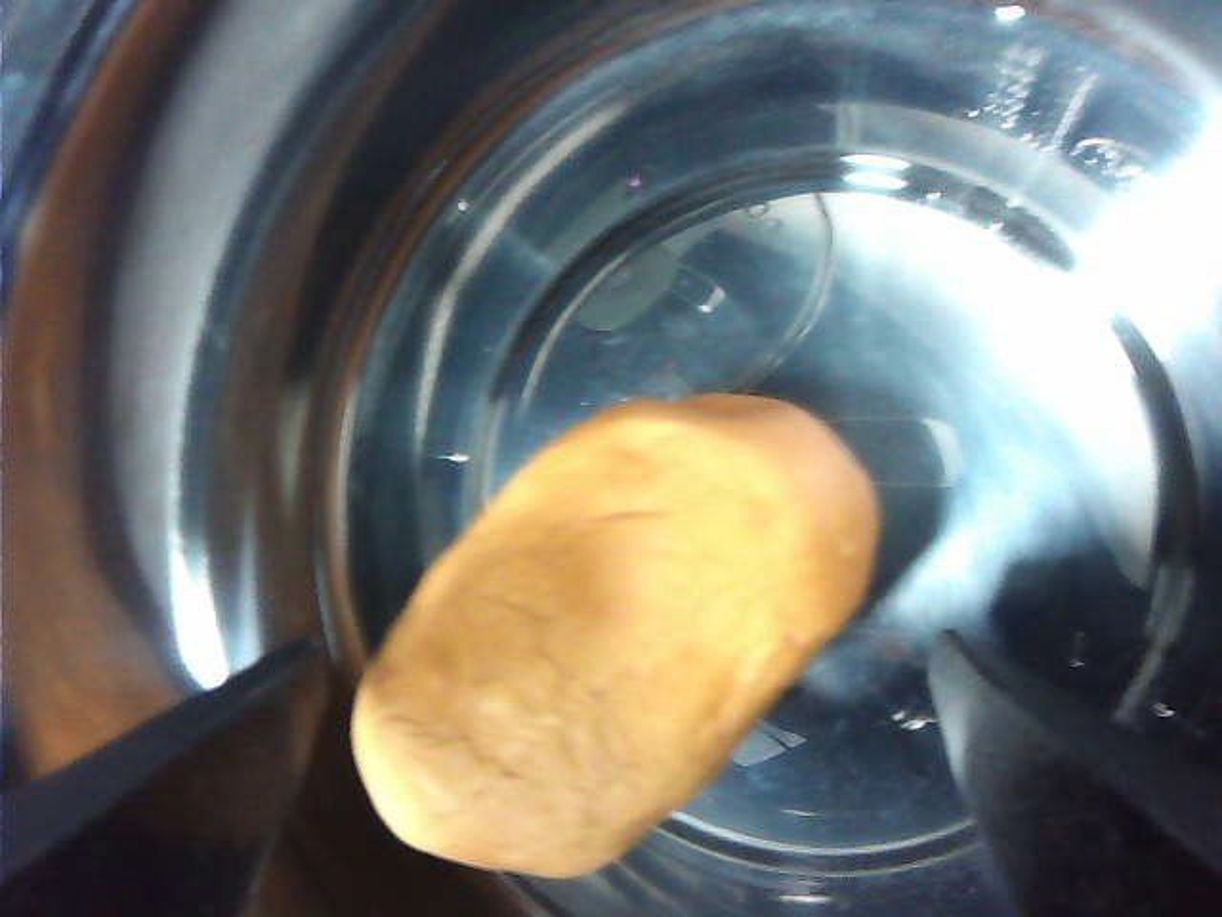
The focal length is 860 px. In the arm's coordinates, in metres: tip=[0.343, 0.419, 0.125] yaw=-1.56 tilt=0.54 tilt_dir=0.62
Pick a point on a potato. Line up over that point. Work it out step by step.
Potato: at (611, 633)
Spot straight below the gripper: (633, 662)
Error right in the image ≈ 0.002 m
Error up in the image ≈ 0.007 m
Image right, in the arm's axes = (cos(yaw), sin(yaw)) = (cos(-1.56), sin(-1.56)) = (0.011, -1.000)
Image up, in the arm's axes = (-sin(yaw), cos(yaw)) = (1.000, 0.011)
Move = error right · image right + error up · image up = 0.002 · (0.011, -1.000) + 0.007 · (1.000, 0.011) = (0.007, -0.002) m
New position = tip + move = (0.343, 0.419) + (0.007, -0.002) = (0.350, 0.417) m
Length of the move = √(0.007² + (-0.002)²) = 0.007 m
Lined up to begin with (within 0.02 m)? 0.007 < 0.02, so yes
